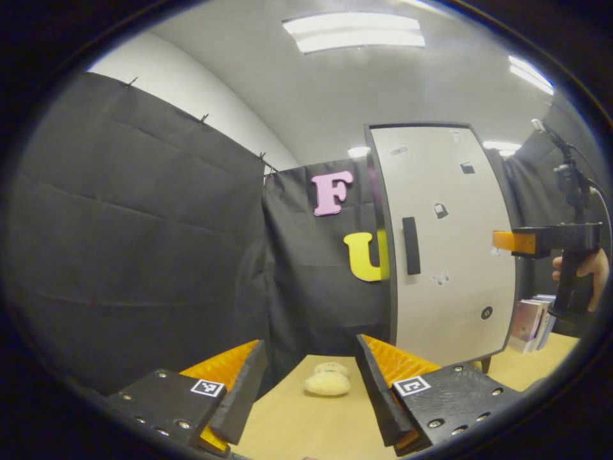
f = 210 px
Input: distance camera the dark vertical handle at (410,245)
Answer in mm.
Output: 436mm
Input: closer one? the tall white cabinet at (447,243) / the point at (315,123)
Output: the tall white cabinet at (447,243)
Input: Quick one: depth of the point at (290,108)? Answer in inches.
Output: 82.7in
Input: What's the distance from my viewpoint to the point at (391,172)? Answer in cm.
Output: 51.1cm
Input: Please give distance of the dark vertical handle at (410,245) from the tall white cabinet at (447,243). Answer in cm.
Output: 10.4cm
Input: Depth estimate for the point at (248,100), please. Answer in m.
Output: 1.925m
